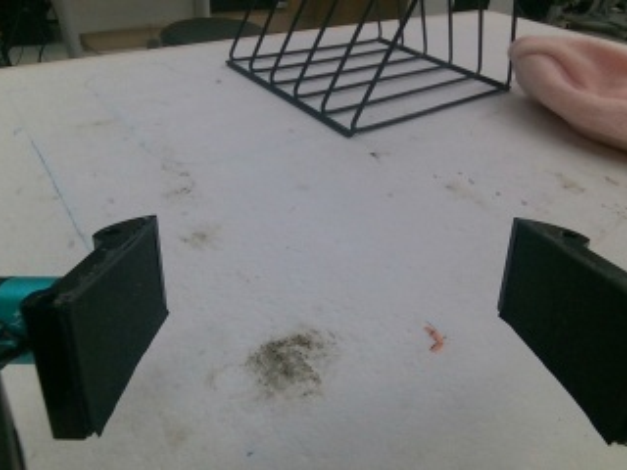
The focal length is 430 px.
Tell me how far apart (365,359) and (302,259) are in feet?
0.177

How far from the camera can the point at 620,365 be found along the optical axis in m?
0.072

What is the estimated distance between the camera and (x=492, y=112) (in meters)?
0.337

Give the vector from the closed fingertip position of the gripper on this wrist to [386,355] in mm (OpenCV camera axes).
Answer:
(22, 35, 39)

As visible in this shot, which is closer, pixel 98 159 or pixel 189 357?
pixel 189 357

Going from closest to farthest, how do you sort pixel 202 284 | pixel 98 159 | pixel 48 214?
pixel 202 284 → pixel 48 214 → pixel 98 159

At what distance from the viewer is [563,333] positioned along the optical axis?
8.5cm

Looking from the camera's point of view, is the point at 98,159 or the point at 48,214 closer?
the point at 48,214

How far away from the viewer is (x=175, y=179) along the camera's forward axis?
0.225m

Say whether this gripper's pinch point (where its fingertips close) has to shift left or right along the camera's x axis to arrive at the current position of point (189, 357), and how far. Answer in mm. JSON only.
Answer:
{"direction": "left", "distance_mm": 47}

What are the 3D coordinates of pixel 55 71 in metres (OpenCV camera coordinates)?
(-0.203, -0.129, 0.324)

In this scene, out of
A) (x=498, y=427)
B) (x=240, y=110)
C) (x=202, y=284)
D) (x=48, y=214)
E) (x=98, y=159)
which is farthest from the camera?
(x=240, y=110)

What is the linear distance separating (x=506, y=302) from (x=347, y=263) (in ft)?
0.292

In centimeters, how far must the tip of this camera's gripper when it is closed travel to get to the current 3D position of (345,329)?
5.3

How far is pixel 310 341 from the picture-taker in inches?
6.02

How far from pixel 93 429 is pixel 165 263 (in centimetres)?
11.2

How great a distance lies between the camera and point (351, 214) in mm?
215

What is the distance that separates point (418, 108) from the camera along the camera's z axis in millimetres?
331

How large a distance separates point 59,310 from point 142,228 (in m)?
0.033

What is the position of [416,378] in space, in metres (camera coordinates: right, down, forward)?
(0.035, 0.049, 0.146)

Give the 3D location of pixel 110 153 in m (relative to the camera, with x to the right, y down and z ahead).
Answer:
(-0.117, -0.047, 0.238)

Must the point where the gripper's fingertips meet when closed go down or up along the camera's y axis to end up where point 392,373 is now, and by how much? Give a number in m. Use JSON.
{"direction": "down", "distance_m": 0.040}

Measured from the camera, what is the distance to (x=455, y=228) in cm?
21.4

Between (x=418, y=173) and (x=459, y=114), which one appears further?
(x=459, y=114)

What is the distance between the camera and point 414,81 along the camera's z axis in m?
0.377

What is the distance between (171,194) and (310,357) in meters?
0.115

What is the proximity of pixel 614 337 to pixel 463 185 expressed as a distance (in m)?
0.184
